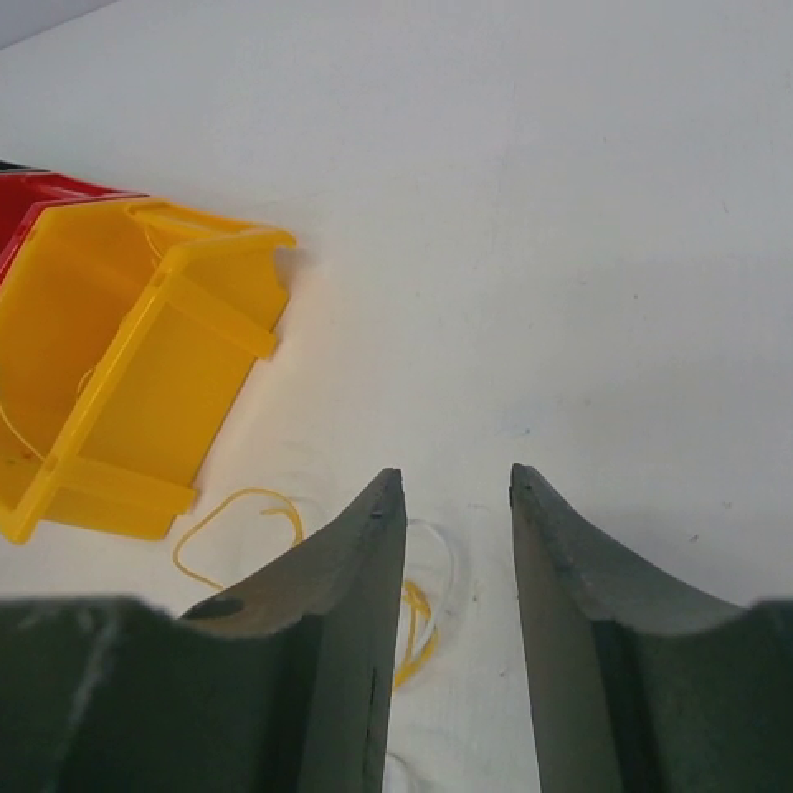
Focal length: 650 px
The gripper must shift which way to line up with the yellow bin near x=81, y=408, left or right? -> left
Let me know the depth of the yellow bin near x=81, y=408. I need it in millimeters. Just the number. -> 266
